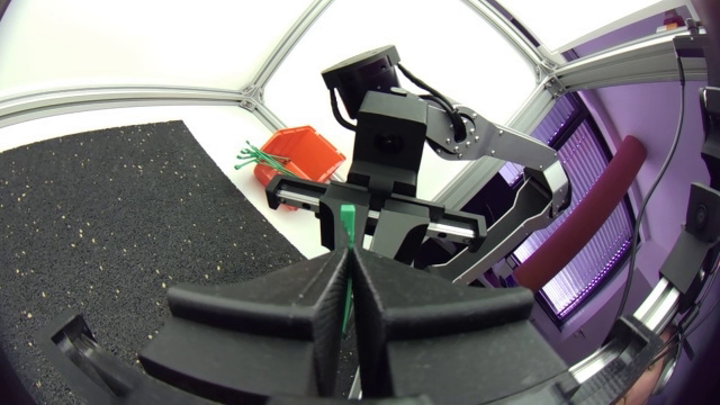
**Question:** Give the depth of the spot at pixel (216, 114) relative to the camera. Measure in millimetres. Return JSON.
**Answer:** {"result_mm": 638}

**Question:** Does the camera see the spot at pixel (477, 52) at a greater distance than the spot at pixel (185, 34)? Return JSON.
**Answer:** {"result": true}

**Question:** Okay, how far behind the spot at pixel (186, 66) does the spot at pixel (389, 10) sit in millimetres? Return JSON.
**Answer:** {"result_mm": 158}

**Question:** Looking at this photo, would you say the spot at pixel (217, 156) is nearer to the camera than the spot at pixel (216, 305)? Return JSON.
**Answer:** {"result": false}

